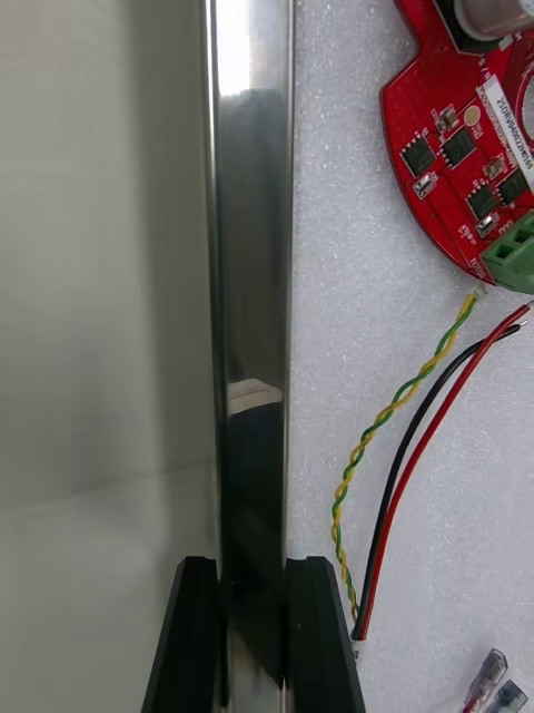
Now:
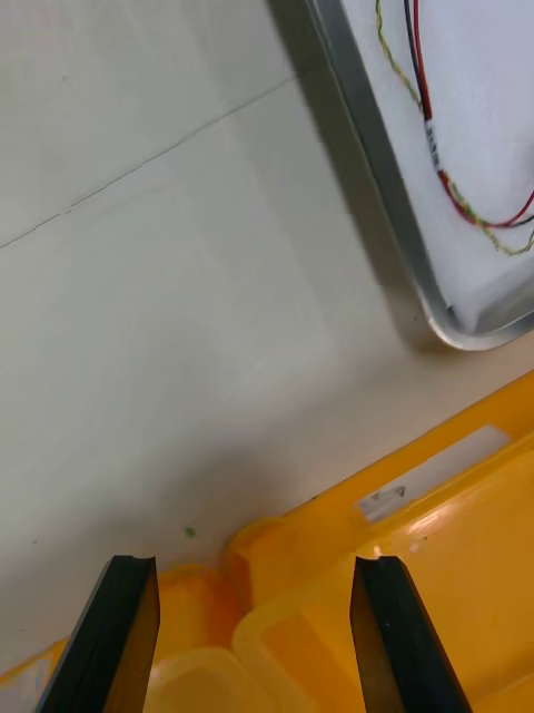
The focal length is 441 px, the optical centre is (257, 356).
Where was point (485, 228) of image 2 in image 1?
out of view
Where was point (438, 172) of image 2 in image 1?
out of view
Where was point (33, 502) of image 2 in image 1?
out of view
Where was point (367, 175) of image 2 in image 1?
out of view
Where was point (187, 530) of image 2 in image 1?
out of view
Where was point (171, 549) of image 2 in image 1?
out of view
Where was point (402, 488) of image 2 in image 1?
out of view
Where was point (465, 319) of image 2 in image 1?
out of view
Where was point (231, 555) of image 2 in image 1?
out of view
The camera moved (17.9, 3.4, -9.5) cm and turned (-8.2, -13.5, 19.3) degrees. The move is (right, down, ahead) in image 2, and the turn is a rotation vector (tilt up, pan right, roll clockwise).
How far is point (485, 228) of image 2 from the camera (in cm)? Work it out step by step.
In image 1: out of view, so can't triangulate
Estimated depth: about 24.2 cm
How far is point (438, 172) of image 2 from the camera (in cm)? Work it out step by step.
In image 1: out of view, so can't triangulate
Estimated depth: about 22.5 cm
